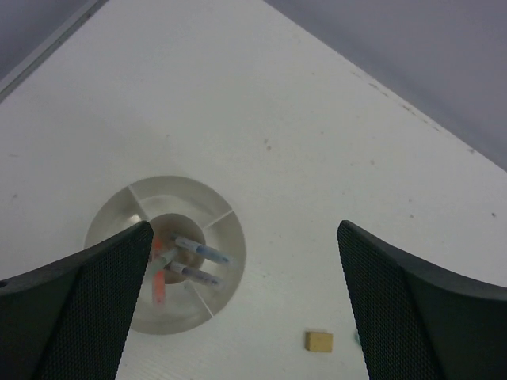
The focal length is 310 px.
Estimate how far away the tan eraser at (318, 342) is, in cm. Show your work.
Physical size ≈ 3.6 cm
Opposite edges: (305, 342), (332, 342)
Size in pixels = 332 − 305 = 27 px
Depth = focal length × physical size / size in pixels = 310 × 3.6 / 27 = 41.3 cm
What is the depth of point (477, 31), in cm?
45.2
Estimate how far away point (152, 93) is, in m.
0.42
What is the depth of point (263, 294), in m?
0.40
